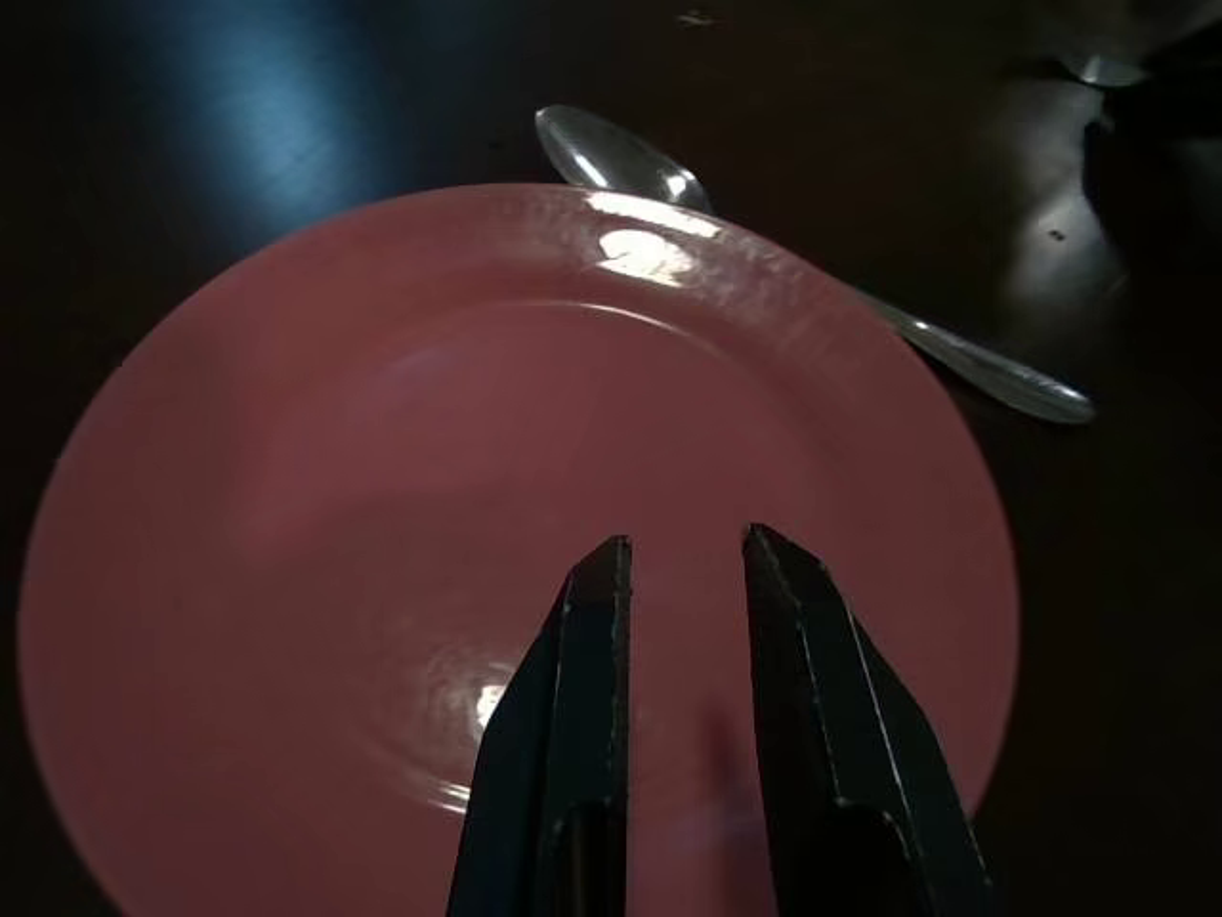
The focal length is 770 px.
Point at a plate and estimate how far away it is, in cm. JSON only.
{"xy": [382, 480], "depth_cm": 18.5}
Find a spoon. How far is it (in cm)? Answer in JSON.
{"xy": [990, 371], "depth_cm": 22.8}
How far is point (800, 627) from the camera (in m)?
0.082
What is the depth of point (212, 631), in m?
0.157
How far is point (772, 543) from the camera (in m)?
0.102
